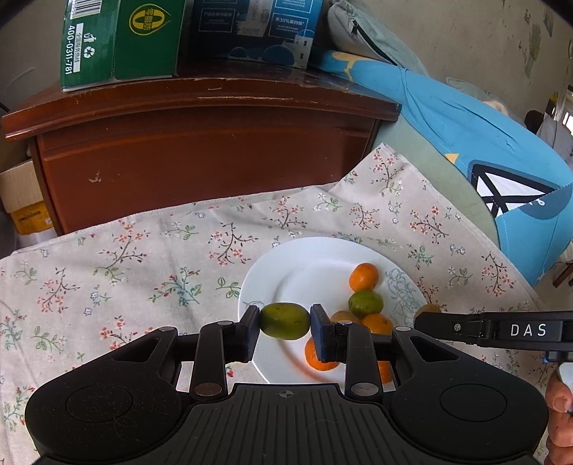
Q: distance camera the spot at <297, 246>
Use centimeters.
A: 29.3 centimeters.
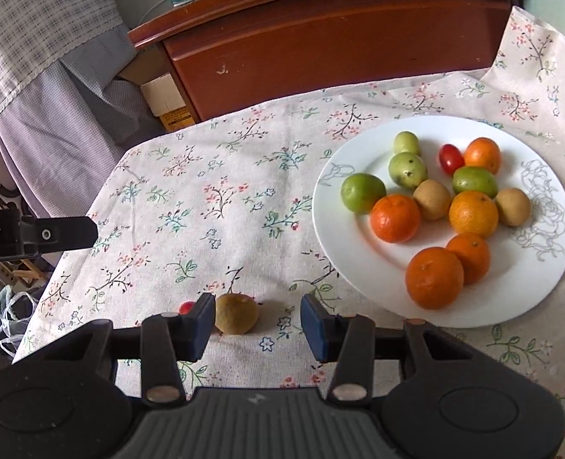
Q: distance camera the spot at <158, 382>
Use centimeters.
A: 5.9 centimeters.
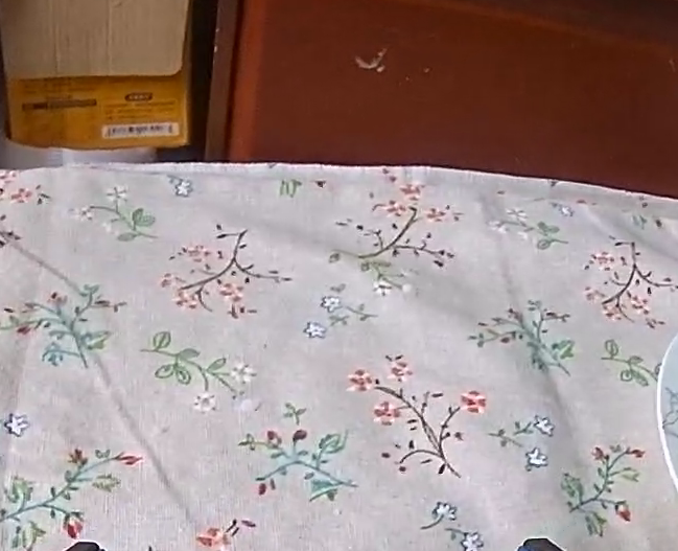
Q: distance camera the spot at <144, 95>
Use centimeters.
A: 50.8 centimeters.
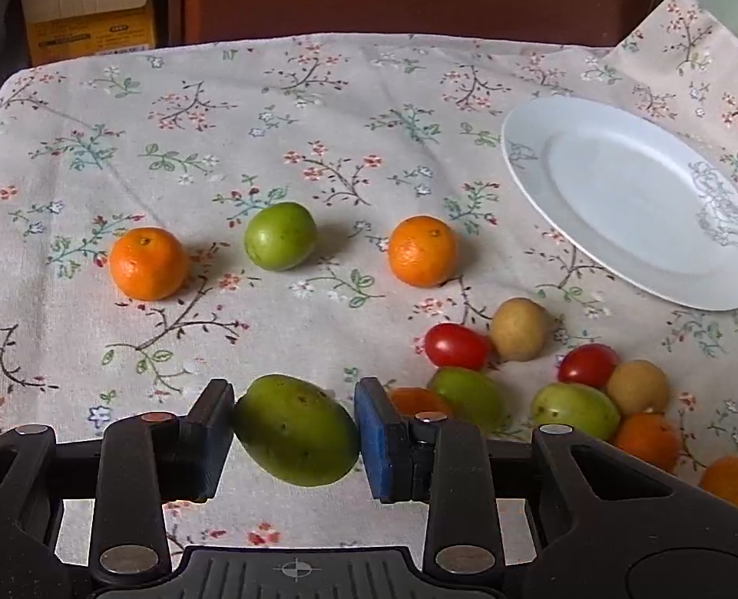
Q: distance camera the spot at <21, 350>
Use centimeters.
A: 19.9 centimeters.
